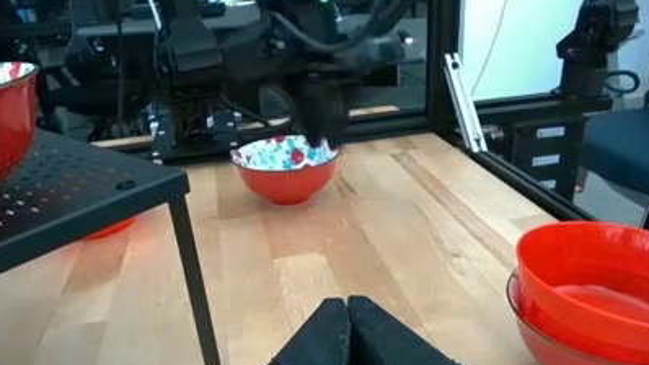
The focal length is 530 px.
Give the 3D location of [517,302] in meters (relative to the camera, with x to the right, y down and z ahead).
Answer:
(0.112, 0.070, 0.306)

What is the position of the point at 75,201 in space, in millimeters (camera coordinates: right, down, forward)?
(-113, 8, 233)

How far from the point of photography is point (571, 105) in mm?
853

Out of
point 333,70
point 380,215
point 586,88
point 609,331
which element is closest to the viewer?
point 609,331

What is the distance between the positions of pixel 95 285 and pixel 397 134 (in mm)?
501

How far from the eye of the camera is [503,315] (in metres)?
0.382

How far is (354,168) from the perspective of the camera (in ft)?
2.252

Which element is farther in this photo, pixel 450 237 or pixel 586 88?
pixel 586 88

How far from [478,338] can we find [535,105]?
0.587 m

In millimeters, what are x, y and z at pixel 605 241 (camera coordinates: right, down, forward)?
(180, 39, 342)

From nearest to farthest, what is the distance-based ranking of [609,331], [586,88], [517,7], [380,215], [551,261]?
[609,331]
[551,261]
[380,215]
[586,88]
[517,7]

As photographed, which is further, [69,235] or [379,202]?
[379,202]

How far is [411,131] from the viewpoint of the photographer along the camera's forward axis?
0.813m

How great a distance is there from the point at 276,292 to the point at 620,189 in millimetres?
1551

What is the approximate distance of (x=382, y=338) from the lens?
0.083m

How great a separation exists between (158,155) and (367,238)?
34.7cm

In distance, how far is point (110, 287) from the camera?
0.447 m

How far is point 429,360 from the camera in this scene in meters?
0.074

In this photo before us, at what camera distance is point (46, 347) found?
369 millimetres

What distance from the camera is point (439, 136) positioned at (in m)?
0.807

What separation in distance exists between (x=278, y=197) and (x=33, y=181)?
0.315 m

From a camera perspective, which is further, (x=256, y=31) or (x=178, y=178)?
(x=256, y=31)

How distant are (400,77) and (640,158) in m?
0.945
